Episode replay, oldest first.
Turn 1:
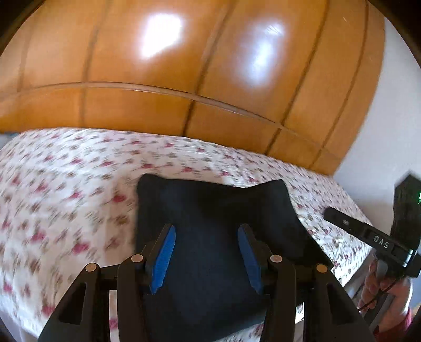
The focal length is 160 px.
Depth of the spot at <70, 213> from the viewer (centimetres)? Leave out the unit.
19.8
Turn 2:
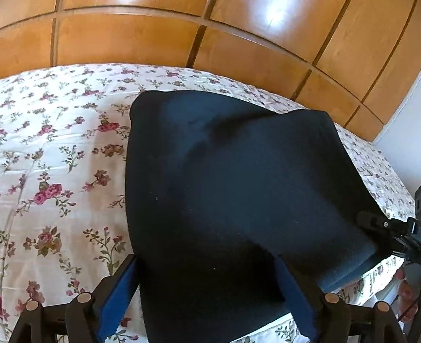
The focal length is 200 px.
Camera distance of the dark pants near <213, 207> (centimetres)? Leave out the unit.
13.2
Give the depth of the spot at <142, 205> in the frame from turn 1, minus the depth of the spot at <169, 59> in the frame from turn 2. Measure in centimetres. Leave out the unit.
-22.4
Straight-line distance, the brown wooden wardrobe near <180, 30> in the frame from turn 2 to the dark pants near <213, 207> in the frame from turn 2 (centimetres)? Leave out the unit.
48.4
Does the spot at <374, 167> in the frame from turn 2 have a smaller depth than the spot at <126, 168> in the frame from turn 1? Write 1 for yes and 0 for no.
0
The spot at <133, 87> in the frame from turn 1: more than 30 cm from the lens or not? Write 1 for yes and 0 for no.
1
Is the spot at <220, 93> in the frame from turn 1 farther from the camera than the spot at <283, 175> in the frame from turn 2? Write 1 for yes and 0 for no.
1
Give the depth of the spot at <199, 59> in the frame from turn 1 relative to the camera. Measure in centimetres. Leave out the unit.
39.4
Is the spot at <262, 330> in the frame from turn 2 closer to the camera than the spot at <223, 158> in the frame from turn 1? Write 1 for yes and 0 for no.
1
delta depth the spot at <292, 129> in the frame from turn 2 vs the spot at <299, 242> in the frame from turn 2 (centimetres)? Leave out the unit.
8.1
